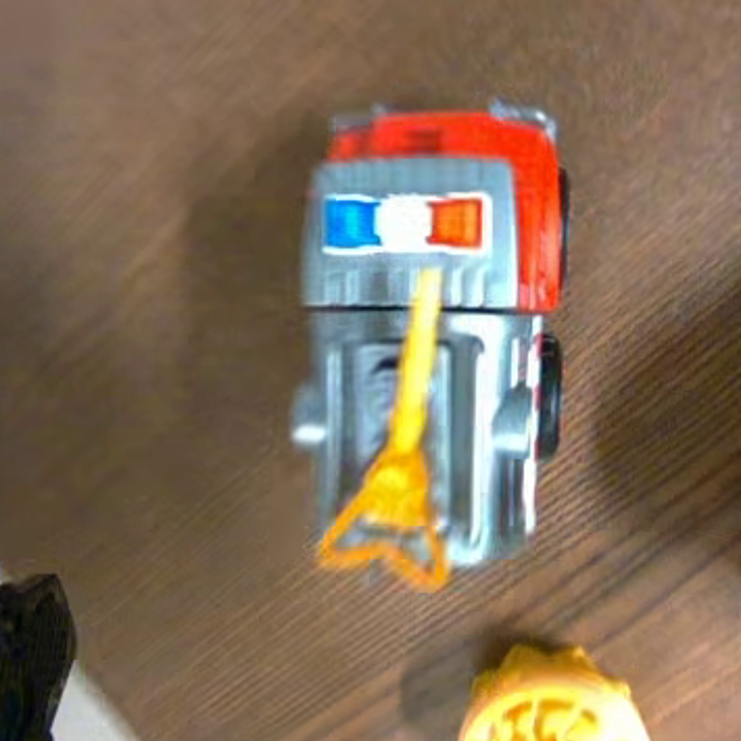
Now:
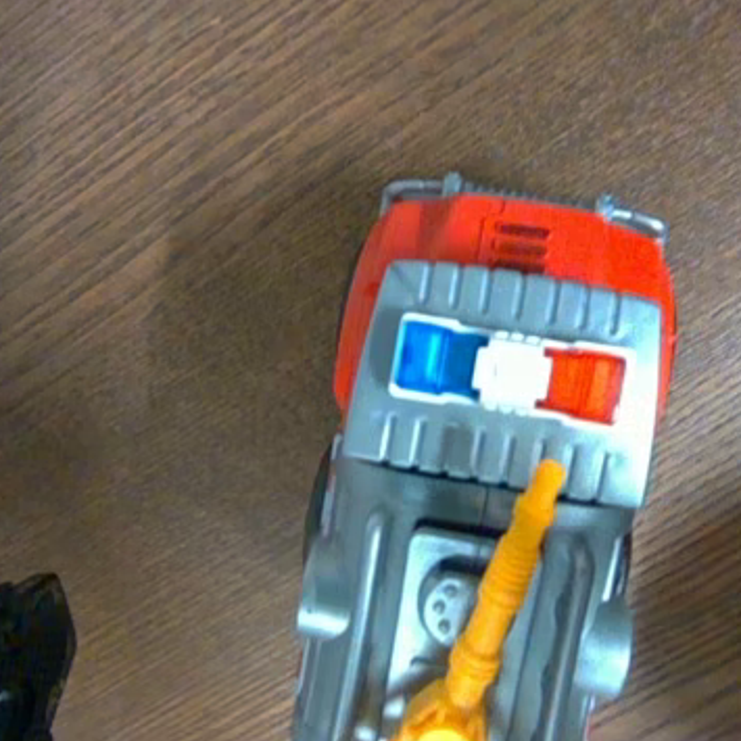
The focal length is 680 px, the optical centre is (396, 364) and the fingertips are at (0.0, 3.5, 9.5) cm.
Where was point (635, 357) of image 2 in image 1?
[491, 198]
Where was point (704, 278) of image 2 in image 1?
[609, 159]
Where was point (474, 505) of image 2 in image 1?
[399, 324]
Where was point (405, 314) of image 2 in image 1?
[326, 195]
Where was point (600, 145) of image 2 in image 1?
[508, 66]
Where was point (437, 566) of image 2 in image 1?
[376, 367]
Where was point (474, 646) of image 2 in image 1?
[406, 411]
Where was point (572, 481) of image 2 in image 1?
[464, 295]
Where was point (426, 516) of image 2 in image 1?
[367, 338]
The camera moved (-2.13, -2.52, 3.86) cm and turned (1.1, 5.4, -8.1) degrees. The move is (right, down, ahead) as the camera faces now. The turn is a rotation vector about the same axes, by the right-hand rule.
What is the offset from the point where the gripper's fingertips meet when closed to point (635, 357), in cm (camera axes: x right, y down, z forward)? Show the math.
In image 1: (491, 198)
Lens distortion: small
With the camera's turn undone = (491, 198) rotated by (-1.1, -5.4, 8.1) degrees = (447, 224)
Disparity in x = 447 - 635 = -188 px
Pixels from centre = 447 - 396 = 51 px
Depth = (focal length · move right - pixels from centre · move ahead) / disparity = (680 · (-2.13) - 51 · 3.86) / (-188) = (-1448.4 - 196.86) / (-188) = -1645.26 / (-188) = 8.8 cm
Right of the camera = (x - centre x) · depth / focal length = (635 - 396) · 8.8 / 680 = 3.1 cm
Down from the camera = (y - centre y) · depth / focal length = (357 - 364) · 8.8 / 680 = -0.1 cm
Offset = (right, down, depth) - fingertips = (3.1, -0.1, 8.8) - (0.0, 3.5, 9.5) = (3.1, -3.6, -0.7) cm
Between the fingers? no
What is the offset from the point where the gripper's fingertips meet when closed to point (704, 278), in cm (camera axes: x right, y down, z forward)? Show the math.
In image 1: (609, 159)
Lens distortion: small
With the camera's turn undone = (609, 159) rotated by (-1.1, -5.4, 8.1) degrees = (564, 205)
Disparity in x = 564 - 704 = -140 px
Pixels from centre = 564 - 396 = 168 px
Depth = (focal length · move right - pixels from centre · move ahead) / disparity = (680 · (-2.13) - 168 · 3.86) / (-140) = (-1448.4 - 648.48) / (-140) = -2096.88 / (-140) = 15.0 cm
Right of the camera = (x - centre x) · depth / focal length = (704 - 396) · 15.0 / 680 = 6.8 cm
Down from the camera = (y - centre y) · depth / focal length = (278 - 364) · 15.0 / 680 = -1.9 cm
Offset = (right, down, depth) - fingertips = (6.8, -1.9, 15.0) - (0.0, 3.5, 9.5) = (6.8, -5.4, 5.5) cm
Between the fingers? no
